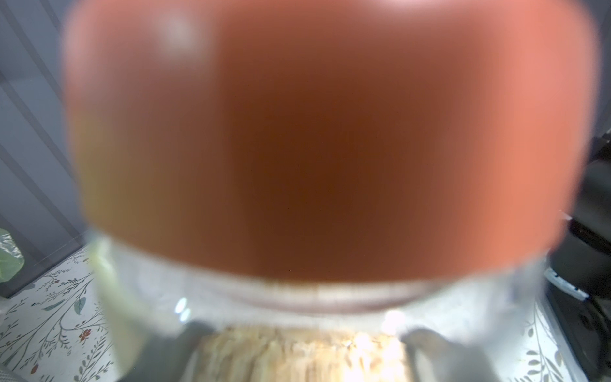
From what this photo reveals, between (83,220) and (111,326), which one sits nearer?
(111,326)

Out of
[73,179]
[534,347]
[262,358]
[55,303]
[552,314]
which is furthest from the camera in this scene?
[73,179]

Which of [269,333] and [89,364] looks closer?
[269,333]

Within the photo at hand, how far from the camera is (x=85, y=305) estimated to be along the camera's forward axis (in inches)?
12.90

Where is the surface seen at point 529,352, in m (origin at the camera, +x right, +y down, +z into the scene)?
(0.237, 0.160, 0.231)

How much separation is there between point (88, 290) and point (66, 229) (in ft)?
0.59

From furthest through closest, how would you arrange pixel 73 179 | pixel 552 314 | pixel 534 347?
pixel 73 179, pixel 552 314, pixel 534 347

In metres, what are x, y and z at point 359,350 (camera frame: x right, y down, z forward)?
(0.046, 0.126, 0.185)

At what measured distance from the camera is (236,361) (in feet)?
0.30

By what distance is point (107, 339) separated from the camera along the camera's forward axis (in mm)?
284

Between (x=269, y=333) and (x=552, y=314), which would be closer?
(x=269, y=333)

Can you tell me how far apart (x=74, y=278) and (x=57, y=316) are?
0.211 ft

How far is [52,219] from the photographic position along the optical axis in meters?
0.42

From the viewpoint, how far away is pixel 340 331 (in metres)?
0.08

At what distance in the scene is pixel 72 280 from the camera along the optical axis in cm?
36.7

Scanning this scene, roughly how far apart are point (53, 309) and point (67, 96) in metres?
0.33

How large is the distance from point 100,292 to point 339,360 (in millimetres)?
430

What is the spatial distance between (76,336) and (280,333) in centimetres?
36.2

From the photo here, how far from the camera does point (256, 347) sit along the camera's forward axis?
10.3 centimetres

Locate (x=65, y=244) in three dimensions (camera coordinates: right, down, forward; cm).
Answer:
(-48.4, 10.1, 43.9)

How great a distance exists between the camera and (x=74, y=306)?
327 mm

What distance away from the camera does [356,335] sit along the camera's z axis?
19.7cm
